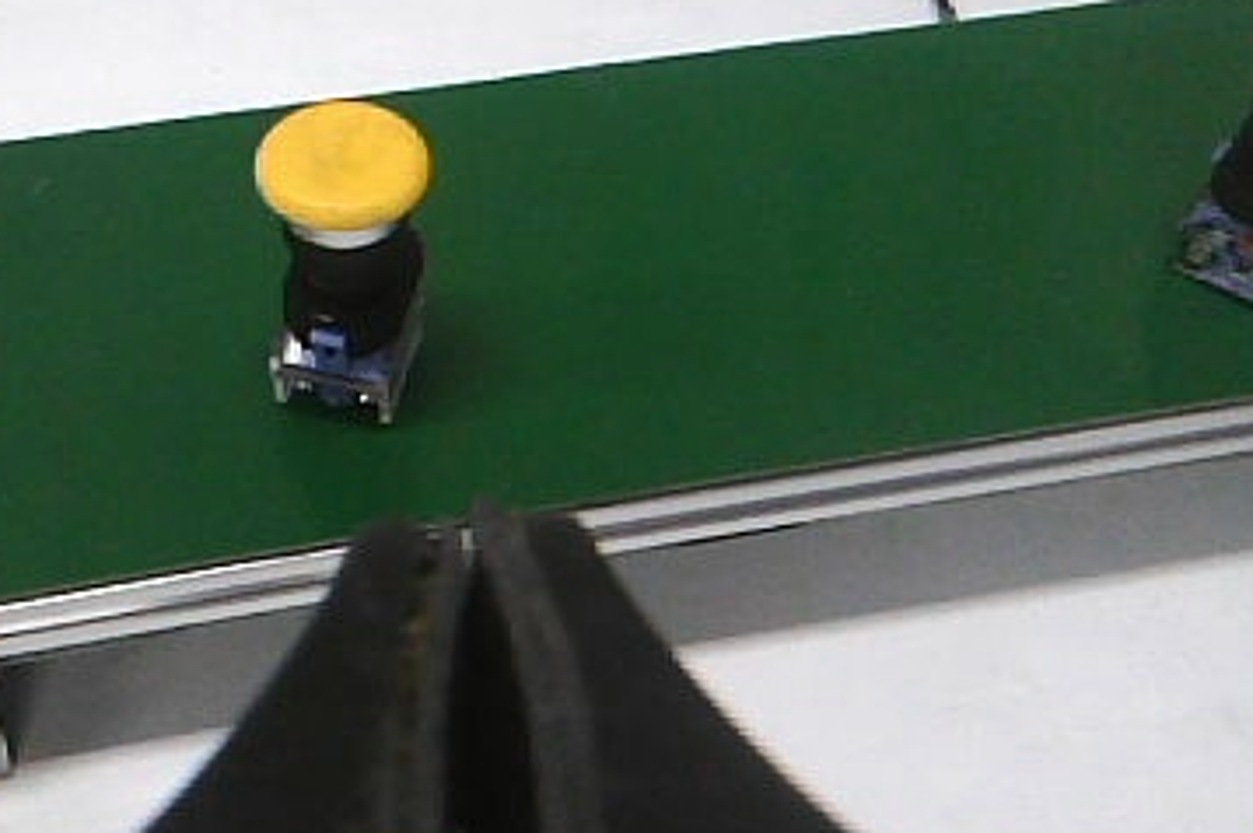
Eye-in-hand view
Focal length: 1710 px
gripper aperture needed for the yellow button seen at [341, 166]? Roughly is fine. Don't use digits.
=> Four centimetres
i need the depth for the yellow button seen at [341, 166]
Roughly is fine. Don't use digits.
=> Thirty-six centimetres
